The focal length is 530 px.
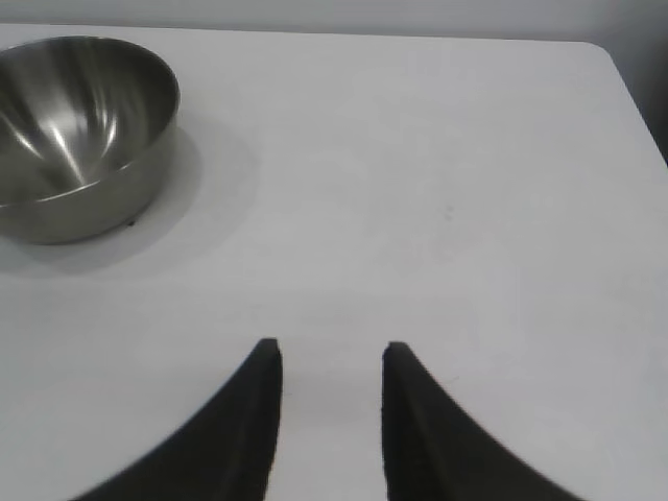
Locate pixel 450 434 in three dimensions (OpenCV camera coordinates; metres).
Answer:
(0.017, 0.030, 0.083)

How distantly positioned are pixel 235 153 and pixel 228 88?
0.108 m

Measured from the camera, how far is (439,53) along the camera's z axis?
23.99 inches

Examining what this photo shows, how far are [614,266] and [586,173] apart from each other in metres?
0.104

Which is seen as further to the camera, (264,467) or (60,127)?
(60,127)

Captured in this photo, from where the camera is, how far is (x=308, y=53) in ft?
2.011

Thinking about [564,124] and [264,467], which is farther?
[564,124]

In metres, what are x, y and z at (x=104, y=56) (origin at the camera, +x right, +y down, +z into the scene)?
(-0.203, -0.159, 0.472)

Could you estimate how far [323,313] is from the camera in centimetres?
38.5

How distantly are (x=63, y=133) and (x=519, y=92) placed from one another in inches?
17.57

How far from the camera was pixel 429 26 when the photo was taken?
26.11 inches

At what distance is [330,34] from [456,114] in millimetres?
202

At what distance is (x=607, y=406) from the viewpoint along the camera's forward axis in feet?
1.115

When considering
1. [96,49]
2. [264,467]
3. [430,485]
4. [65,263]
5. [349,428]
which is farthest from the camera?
[96,49]

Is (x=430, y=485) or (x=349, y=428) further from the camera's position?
(x=349, y=428)

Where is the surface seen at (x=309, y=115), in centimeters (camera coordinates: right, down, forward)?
(-2.8, -12.4, 53.7)

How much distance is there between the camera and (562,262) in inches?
16.31

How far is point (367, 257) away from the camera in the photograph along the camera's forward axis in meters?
0.418

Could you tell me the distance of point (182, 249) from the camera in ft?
1.392

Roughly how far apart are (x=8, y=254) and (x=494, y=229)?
0.385 metres

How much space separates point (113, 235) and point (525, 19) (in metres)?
0.526

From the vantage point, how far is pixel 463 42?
62.6 centimetres

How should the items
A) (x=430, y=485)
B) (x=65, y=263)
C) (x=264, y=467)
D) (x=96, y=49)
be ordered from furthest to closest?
(x=96, y=49), (x=65, y=263), (x=264, y=467), (x=430, y=485)
